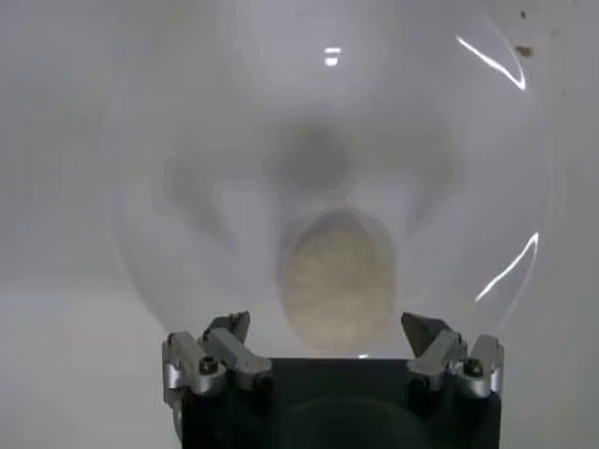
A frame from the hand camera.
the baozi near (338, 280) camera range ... 29.3 cm
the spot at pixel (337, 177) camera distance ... 29.8 cm
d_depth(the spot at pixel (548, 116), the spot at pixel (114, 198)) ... 5.1 cm
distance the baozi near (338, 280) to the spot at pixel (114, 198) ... 16.5 cm
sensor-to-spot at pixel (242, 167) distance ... 29.0 cm
